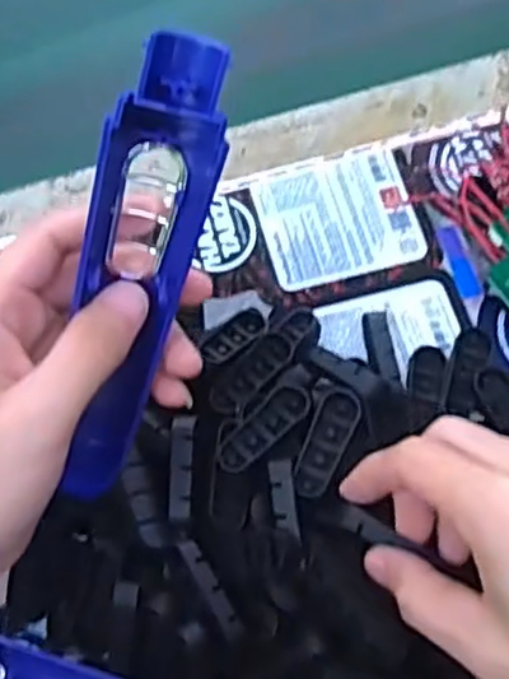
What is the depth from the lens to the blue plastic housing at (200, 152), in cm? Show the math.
Edges: (194, 35), (63, 494)
Actual size across the view ≈ 17.2 cm
Size in pixels = √((194 − 63)² + (494 − 35)²) = 477 px
Focal length ≈ 810 px
Distance from the camera = focal length × actual size / size in pixels = 810 × 17.2 / 477 = 29.2 cm
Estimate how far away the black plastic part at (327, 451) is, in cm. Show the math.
Edges: (349, 392), (301, 497)
Actual size across the view ≈ 4.9 cm
Size in pixels = √((349 − 301)² + (497 − 392)²) = 115 px
Distance from the camera = focal length × actual size / size in pixels = 810 × 4.9 / 115 = 34.5 cm
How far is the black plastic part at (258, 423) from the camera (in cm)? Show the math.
Edges: (220, 468), (305, 388)
Actual size across the view ≈ 5.1 cm
Size in pixels = √((305 − 220)² + (468 − 388)²) = 117 px
Distance from the camera = focal length × actual size / size in pixels = 810 × 5.1 / 117 = 35.3 cm
